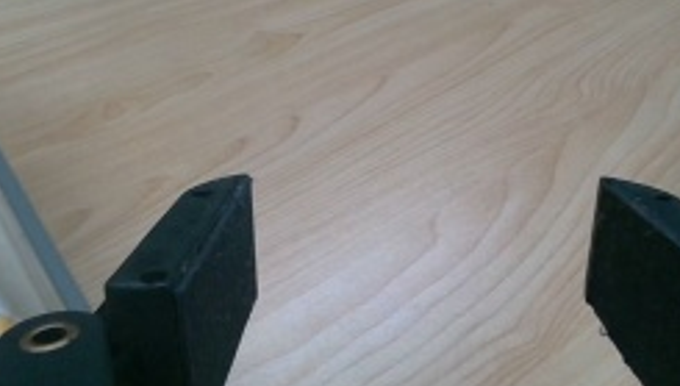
Under 40 cm from the camera, point (262, 206)?
A: No B: Yes
B
Please identify which of point (417, 362) and point (587, 98) is nearest the camera.
A: point (417, 362) B: point (587, 98)
A
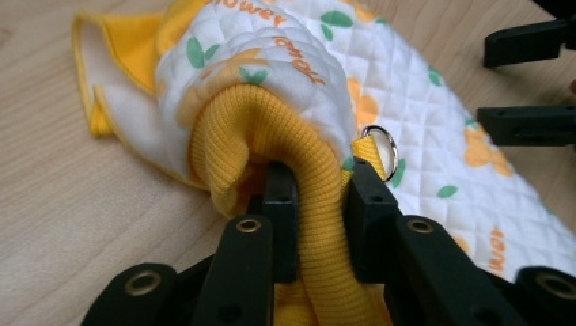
Under 5 cm from the camera, point (171, 218)?
A: Yes B: No
B
Please identify which of point (333, 307) and the wooden table @ (68, 204) is nearest the camera.
A: the wooden table @ (68, 204) B: point (333, 307)
B
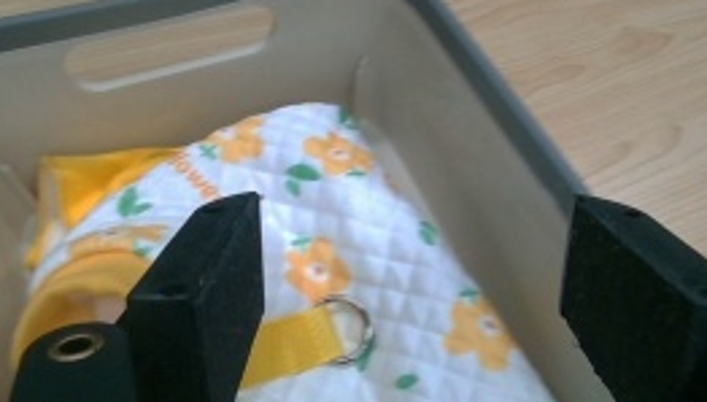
Under 41 cm from the camera, the yellow strap @ (292, 349)?
A: Yes B: No
A
Please identify which of point (28, 144) and point (608, 281) is nearest the camera.
A: point (608, 281) B: point (28, 144)
A
